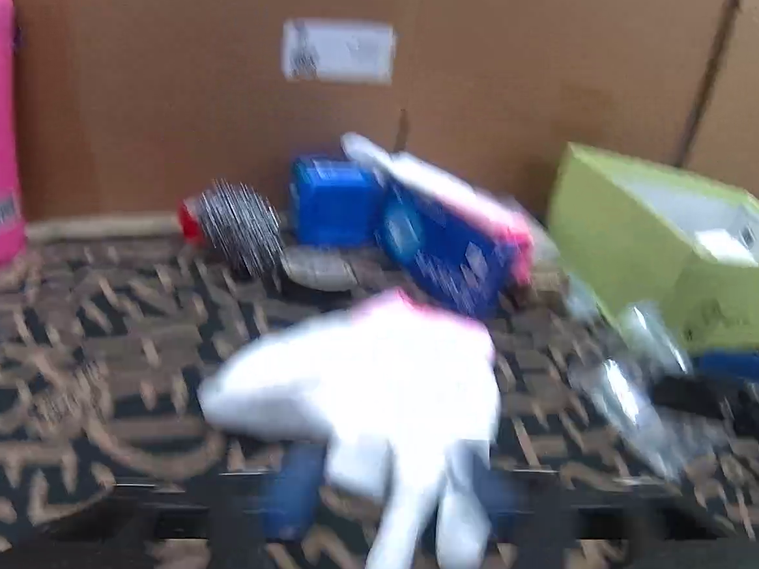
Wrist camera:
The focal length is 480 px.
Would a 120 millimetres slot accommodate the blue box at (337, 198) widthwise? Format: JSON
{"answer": true}

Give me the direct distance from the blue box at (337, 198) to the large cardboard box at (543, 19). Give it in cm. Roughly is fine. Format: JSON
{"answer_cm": 24}

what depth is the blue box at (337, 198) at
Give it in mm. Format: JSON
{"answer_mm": 328}

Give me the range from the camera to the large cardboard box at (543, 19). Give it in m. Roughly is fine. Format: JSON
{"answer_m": 0.33}

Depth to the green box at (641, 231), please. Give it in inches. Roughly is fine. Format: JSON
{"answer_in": 12}

